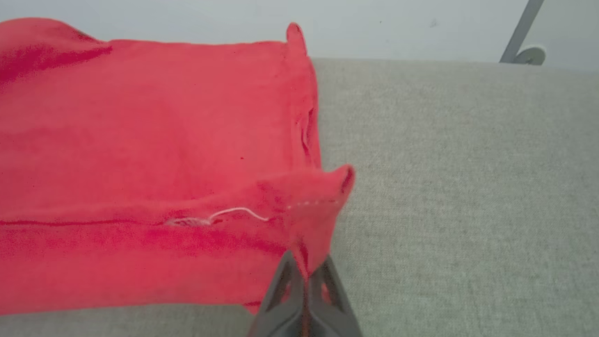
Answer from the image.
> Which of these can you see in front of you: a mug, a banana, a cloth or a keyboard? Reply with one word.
Cloth
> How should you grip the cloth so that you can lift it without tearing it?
Pinch an edge gently
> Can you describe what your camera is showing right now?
A piece of red fabric lies on a grey surface, with part of it bunched up at the dark gripper fingers and a pale background behind.
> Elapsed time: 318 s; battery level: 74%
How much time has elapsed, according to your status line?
318 seconds
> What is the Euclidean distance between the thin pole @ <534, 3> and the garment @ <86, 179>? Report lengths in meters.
0.527 m
